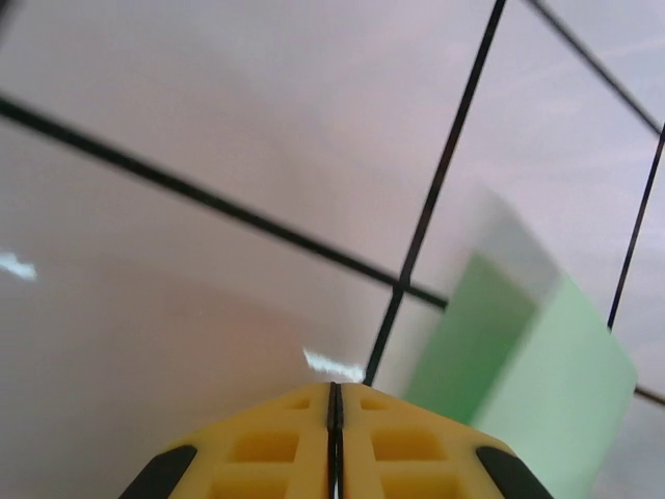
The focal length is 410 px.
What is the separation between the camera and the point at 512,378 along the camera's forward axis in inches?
5.28

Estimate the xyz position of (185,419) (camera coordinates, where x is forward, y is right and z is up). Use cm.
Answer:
(8.8, -3.1, -3.6)

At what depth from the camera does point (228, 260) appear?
90mm

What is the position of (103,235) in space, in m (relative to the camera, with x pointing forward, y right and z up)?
(0.079, -0.044, 0.003)

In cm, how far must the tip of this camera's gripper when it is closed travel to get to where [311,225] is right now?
4.1

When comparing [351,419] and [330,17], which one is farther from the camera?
[330,17]

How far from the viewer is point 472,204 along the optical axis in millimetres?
122

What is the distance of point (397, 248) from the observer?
110 mm

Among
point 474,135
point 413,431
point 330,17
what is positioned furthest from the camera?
point 474,135

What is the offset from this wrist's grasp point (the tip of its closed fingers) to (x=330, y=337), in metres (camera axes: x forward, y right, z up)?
(0.009, -0.001, 0.013)

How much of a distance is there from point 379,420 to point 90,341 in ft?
0.19

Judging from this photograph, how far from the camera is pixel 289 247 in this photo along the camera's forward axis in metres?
0.10

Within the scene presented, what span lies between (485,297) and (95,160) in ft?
0.36

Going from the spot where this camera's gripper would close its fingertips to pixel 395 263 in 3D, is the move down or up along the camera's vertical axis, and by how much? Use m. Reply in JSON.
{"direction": "up", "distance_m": 0.031}

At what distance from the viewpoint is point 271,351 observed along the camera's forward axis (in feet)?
0.32

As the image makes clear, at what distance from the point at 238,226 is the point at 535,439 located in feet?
0.41

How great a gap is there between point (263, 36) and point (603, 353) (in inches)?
6.37

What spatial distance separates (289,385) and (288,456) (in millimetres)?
27

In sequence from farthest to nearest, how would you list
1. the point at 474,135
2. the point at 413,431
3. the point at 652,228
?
the point at 652,228
the point at 474,135
the point at 413,431

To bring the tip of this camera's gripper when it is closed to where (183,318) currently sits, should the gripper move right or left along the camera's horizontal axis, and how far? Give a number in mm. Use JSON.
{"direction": "left", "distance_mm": 33}

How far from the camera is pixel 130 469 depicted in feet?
0.27

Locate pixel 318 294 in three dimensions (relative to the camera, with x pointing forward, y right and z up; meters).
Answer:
(0.101, -0.003, -0.010)

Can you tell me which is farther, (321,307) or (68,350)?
(321,307)

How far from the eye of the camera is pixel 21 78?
0.237ft

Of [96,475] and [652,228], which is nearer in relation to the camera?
[96,475]

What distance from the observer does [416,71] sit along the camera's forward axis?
0.11 metres
